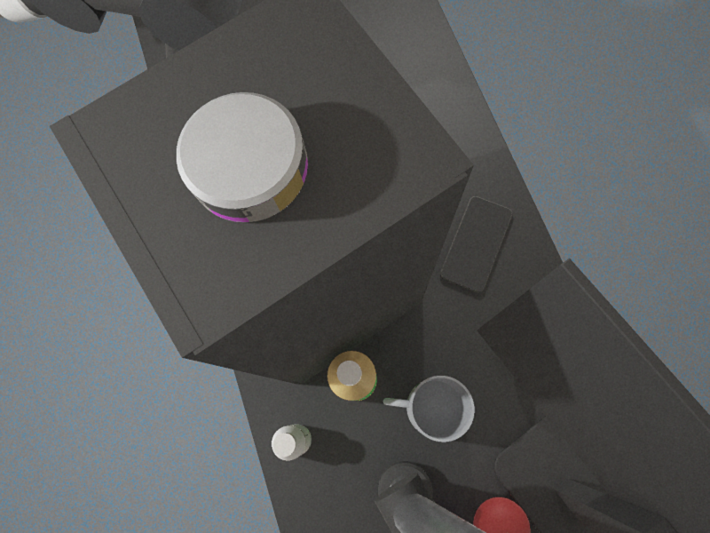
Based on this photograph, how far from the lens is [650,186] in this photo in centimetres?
171.3

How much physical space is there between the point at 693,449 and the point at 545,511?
0.45 meters

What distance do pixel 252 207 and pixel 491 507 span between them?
22.85 inches

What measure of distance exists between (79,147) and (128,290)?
143.5 centimetres

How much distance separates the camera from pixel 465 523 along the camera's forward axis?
0.38 metres

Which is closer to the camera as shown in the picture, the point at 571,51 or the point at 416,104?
the point at 416,104

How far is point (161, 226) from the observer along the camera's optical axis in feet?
1.23

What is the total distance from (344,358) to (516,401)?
296 mm

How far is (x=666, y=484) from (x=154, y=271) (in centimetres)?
44.9

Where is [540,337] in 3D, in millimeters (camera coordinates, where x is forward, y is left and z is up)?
(486, -172, -65)

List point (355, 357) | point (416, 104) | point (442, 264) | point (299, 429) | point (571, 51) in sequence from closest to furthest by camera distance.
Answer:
point (416, 104) → point (355, 357) → point (299, 429) → point (442, 264) → point (571, 51)

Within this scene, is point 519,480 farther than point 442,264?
No

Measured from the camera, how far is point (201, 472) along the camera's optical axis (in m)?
1.56

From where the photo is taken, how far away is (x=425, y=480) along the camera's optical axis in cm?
74.6

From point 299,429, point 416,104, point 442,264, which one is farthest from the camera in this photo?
point 442,264

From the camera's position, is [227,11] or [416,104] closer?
[416,104]

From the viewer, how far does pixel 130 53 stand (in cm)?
194.4

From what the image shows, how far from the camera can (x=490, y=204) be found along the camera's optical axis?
873mm

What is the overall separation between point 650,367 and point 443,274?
0.51 metres

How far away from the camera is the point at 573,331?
412 millimetres

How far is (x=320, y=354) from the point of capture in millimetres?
680

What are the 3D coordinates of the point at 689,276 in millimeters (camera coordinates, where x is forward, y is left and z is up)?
(1633, -1037, -32)

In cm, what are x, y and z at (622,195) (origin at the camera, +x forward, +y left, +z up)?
(171.0, -86.9, 22.9)
